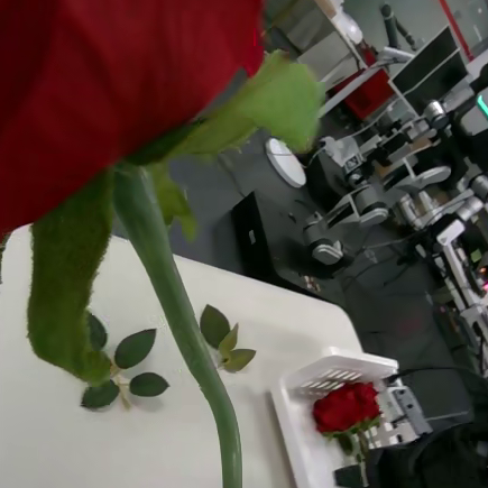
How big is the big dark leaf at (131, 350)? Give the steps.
Physical size ≈ 5.8 cm
Edges: (117, 365), (154, 328)
Apparent size = √((154 - 117)² + (365 - 328)²) = 52 px
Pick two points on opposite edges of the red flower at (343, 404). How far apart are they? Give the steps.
Physical size ≈ 6.3 cm
Edges: (337, 389), (354, 426)
Apparent size = √((354 - 337)² + (426 - 389)²) = 41 px
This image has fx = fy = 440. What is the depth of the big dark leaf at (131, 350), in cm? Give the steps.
Depth = focal length × physical size / apparent size = 440 × 5.8 / 52 = 49.1 cm
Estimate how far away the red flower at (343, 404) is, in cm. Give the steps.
Depth = focal length × physical size / apparent size = 440 × 6.3 / 41 = 67.6 cm
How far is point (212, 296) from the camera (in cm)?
69.9
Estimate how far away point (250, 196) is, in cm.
251.1
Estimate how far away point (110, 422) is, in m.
0.458
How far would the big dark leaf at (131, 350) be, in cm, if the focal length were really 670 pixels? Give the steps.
Depth = focal length × physical size / apparent size = 670 × 5.8 / 52 = 74.7 cm
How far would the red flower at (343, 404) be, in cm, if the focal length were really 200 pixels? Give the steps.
Depth = focal length × physical size / apparent size = 200 × 6.3 / 41 = 30.7 cm
